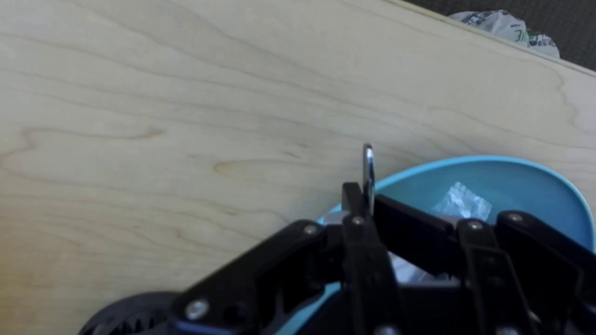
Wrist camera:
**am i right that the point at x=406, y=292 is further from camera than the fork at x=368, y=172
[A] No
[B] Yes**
[A]

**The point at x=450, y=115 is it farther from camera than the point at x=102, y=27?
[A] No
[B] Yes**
[B]

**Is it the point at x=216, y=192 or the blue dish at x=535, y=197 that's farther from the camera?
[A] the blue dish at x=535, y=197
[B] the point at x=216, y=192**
[A]

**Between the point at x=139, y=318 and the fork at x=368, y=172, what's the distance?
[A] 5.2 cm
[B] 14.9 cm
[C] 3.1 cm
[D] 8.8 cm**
[B]

